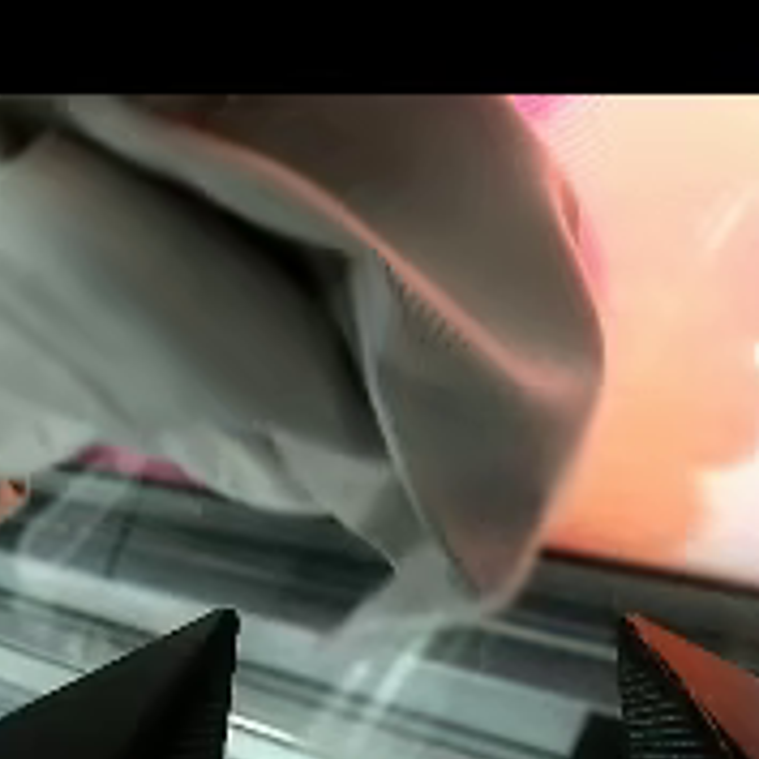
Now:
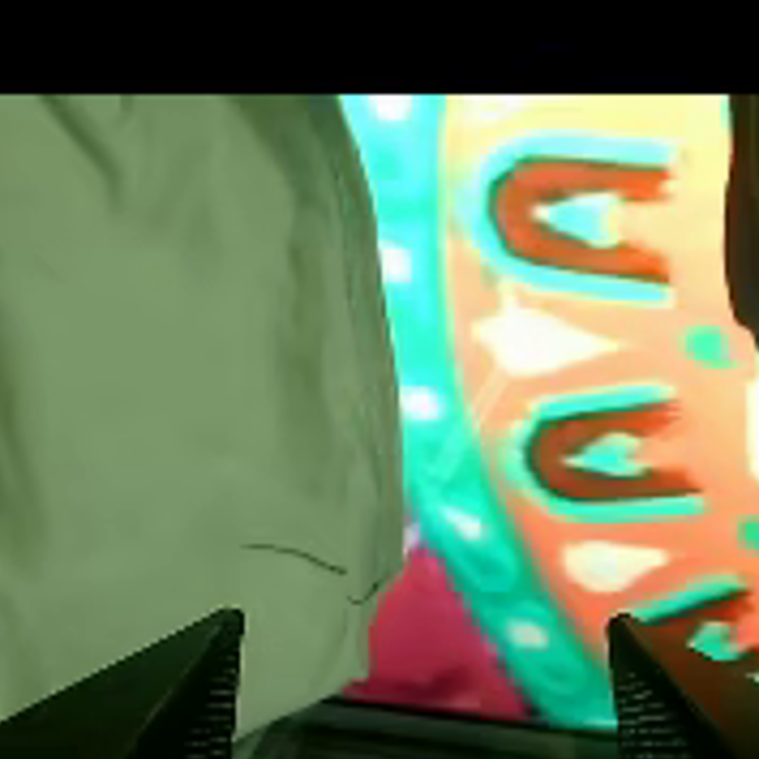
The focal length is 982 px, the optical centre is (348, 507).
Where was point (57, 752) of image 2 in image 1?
on the gripper
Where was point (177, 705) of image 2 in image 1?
on the gripper
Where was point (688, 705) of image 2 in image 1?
on the gripper
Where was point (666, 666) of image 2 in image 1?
on the gripper
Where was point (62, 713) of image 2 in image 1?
on the gripper
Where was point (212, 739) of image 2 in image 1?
on the gripper
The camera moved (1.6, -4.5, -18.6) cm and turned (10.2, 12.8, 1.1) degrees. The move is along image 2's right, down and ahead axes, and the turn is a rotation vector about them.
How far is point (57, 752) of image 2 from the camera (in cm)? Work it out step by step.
Same point in image 1: it moves with the camera, so can't triangulate
Depth by eye ≈ 10.9 cm
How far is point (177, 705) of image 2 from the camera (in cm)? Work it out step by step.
Same point in image 1: it moves with the camera, so can't triangulate
Depth by eye ≈ 13.4 cm
